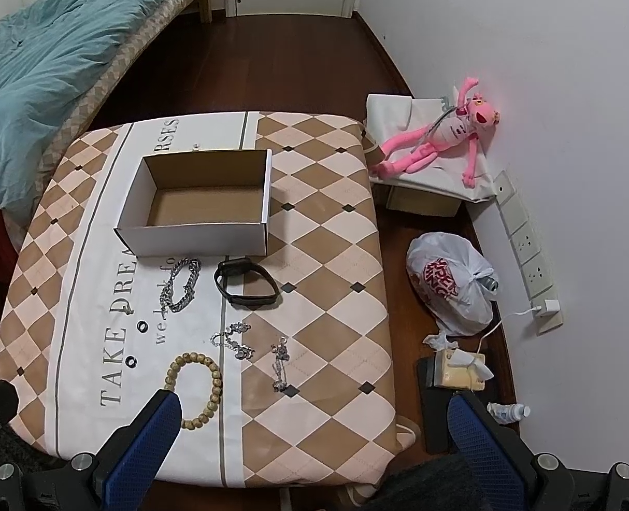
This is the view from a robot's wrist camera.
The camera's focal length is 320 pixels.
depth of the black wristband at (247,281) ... 37.3 centimeters
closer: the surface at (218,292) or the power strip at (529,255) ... the surface at (218,292)
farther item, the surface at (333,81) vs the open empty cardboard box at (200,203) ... the surface at (333,81)
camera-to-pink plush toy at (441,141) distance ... 86.0 centimeters
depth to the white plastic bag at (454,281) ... 69.9 centimeters
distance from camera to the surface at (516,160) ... 69.4 centimeters
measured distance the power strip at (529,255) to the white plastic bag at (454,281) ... 21.9 centimeters
